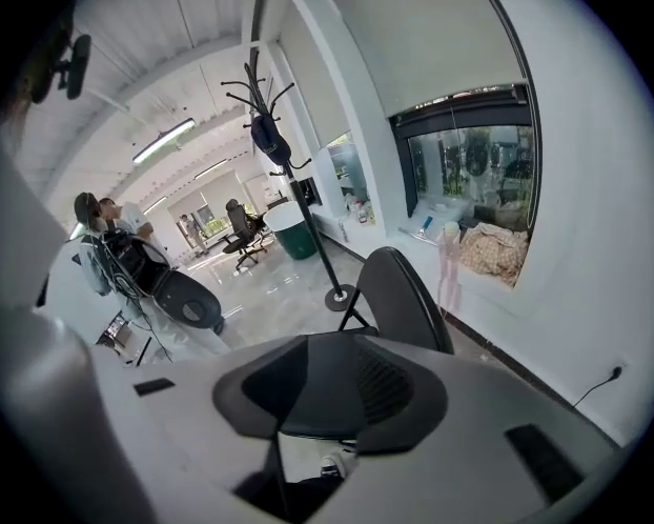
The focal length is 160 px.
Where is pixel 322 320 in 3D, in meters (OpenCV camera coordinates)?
(-0.038, 0.460, 1.205)

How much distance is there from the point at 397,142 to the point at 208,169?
16.467 feet

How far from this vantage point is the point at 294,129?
1419 millimetres

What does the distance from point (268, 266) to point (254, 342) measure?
1.351 m

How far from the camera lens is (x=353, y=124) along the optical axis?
28.10 inches

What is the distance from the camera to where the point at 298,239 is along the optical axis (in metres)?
2.044

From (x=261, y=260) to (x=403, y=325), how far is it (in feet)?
9.207

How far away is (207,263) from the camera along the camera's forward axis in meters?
3.975

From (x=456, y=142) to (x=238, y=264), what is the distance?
3254 millimetres

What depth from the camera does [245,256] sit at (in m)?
2.800

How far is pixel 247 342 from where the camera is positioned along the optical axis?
4.099 feet

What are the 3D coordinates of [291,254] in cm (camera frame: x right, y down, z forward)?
(-49.3, -11.0, 218.9)

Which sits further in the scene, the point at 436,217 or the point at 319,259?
the point at 319,259

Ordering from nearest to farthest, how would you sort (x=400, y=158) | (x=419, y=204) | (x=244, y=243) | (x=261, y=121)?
(x=261, y=121) → (x=400, y=158) → (x=419, y=204) → (x=244, y=243)

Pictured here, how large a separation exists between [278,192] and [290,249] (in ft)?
7.696

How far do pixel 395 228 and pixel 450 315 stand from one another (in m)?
0.664

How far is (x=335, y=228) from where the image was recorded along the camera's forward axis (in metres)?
1.863

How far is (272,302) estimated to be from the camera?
5.298ft

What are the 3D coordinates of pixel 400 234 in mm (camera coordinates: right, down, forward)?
(505, -194, 1028)

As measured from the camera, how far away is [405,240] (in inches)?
37.88

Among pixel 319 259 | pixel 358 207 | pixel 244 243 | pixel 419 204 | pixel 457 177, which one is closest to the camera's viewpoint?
pixel 457 177

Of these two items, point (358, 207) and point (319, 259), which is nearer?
point (358, 207)

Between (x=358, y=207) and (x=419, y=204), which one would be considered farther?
(x=358, y=207)
